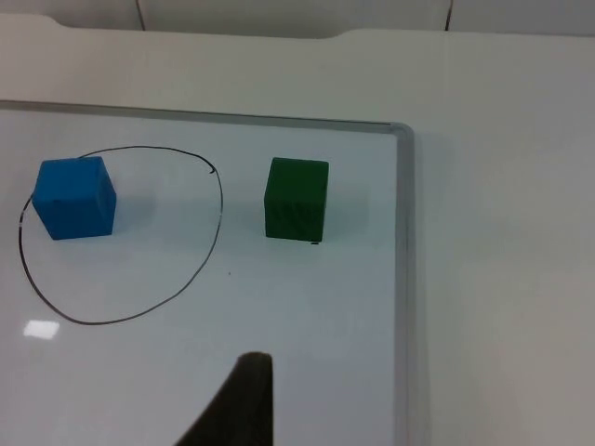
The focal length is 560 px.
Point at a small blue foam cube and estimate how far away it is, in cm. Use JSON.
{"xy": [72, 200], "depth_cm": 45.5}
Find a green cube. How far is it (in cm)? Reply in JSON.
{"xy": [296, 186], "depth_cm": 45.7}
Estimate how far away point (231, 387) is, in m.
0.099
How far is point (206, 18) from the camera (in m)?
0.749
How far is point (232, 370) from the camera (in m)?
0.406
